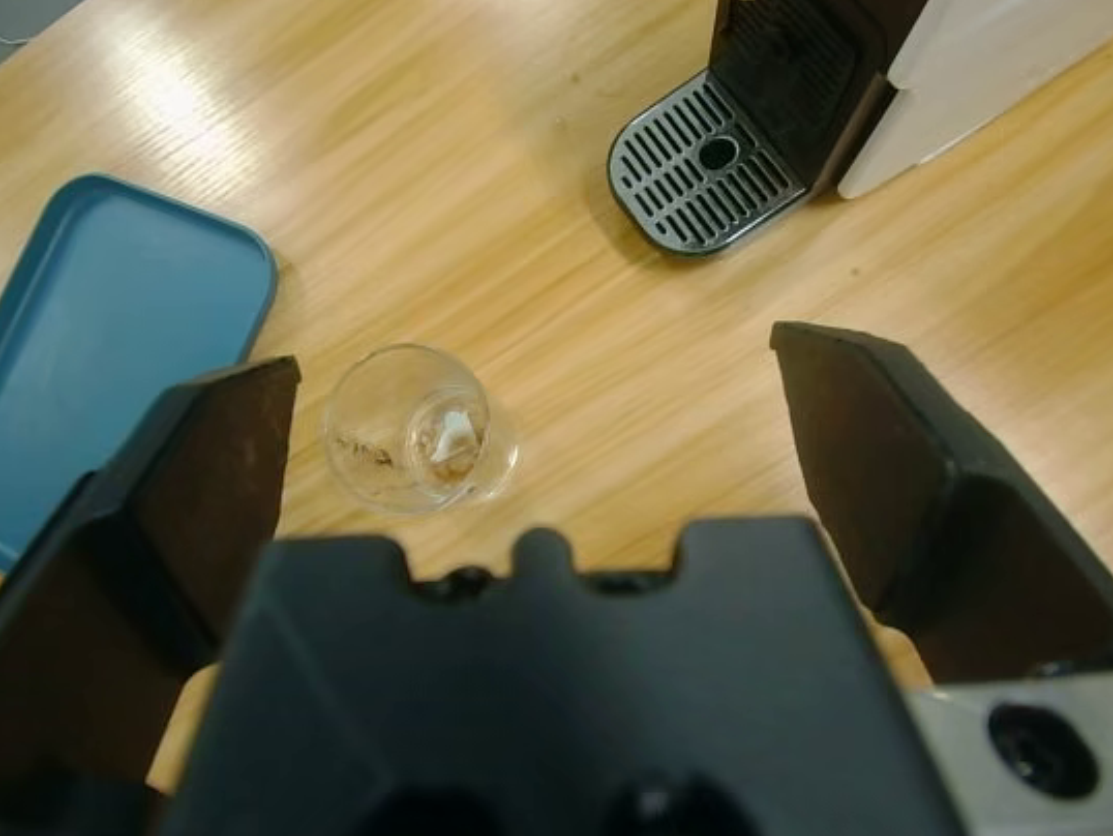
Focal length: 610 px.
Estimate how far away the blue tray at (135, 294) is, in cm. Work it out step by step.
True size: about 24.2 cm
Edge pixels: (0, 570), (182, 206)
Apparent size = sqrt((182 - 0)^2 + (570 - 206)^2) = 407 px
Depth = focal length * true size / apparent size = 610 * 24.2 / 407 = 36.3 cm
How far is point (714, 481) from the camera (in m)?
0.310
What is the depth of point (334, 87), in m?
0.377
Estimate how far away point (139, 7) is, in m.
0.407
